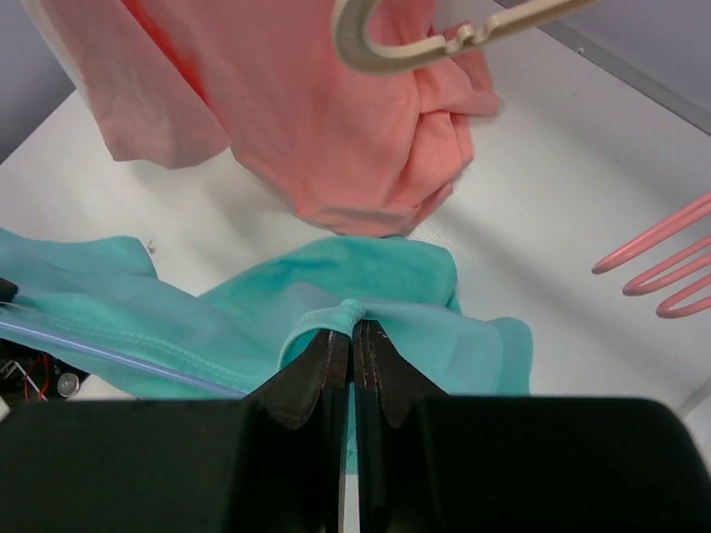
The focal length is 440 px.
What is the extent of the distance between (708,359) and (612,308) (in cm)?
10.6

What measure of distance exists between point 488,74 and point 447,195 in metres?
0.176

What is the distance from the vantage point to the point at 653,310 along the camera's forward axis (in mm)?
483

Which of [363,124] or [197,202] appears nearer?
[363,124]

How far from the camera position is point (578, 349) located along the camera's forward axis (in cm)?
48.5

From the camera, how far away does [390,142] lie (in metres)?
0.536

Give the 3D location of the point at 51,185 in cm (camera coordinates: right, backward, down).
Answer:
(-43.3, -62.5, -11.4)

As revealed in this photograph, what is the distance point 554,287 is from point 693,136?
251 millimetres

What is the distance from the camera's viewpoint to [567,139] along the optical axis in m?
0.537

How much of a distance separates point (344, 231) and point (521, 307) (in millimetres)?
226

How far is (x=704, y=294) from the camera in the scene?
1.569ft

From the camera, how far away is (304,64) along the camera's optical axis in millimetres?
518

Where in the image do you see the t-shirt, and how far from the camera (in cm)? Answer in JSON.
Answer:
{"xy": [389, 278], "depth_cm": 50.4}

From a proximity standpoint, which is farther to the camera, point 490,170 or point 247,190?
point 247,190

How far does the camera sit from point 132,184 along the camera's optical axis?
60.7 centimetres

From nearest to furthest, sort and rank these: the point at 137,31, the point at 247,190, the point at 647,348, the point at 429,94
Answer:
the point at 137,31 < the point at 647,348 < the point at 429,94 < the point at 247,190

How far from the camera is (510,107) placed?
55.5 cm

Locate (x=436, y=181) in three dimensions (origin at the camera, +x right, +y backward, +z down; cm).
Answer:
(10.2, -52.7, -10.0)
